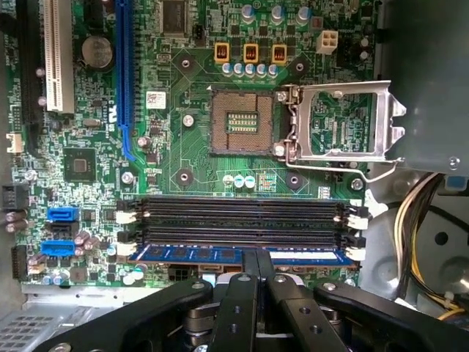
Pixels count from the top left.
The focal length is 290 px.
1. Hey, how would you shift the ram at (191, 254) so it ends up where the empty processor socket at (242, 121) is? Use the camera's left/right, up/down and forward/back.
right: 32 millimetres; up: 86 millimetres; forward: 11 millimetres
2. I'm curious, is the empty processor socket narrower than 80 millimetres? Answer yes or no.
yes
